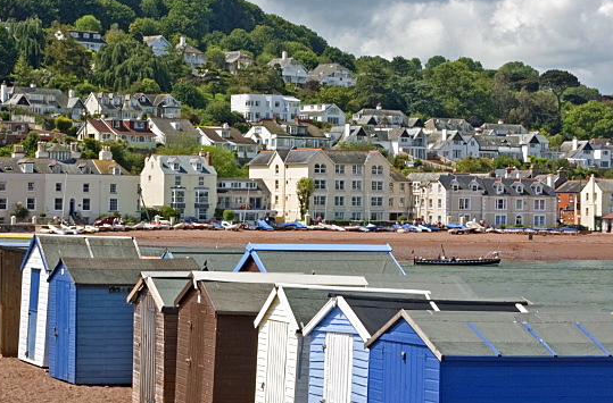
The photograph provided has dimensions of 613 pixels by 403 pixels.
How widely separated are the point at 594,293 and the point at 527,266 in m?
24.6

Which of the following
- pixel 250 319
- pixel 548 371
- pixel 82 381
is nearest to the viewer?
pixel 548 371

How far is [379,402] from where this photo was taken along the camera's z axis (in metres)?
13.7

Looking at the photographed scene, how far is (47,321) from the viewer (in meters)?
22.4

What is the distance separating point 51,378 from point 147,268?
2.75 meters

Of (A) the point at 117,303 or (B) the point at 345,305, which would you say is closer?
(B) the point at 345,305

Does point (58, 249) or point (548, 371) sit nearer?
point (548, 371)

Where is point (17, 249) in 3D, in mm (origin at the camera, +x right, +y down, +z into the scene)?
(-6230, 1034, 24857)

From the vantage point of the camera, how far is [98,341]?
21039 mm

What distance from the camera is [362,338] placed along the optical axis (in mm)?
14156

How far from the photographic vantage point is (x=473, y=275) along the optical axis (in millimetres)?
63353

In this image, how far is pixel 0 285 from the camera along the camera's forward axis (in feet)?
80.0

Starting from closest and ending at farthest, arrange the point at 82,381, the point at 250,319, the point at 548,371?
the point at 548,371 → the point at 250,319 → the point at 82,381

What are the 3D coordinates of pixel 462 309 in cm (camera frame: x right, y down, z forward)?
(207, 144, 1561)

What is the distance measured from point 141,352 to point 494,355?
788cm

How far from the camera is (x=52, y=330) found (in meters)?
22.0

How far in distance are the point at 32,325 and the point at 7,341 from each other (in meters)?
1.14

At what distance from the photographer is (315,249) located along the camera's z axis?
2297 centimetres

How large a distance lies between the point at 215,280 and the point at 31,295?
7.19 meters

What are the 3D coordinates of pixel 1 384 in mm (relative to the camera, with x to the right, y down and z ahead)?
(-5512, 3313, 20903)

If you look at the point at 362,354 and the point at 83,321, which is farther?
the point at 83,321

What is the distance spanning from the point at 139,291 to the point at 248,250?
11.0 ft

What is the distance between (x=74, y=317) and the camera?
21.0 m
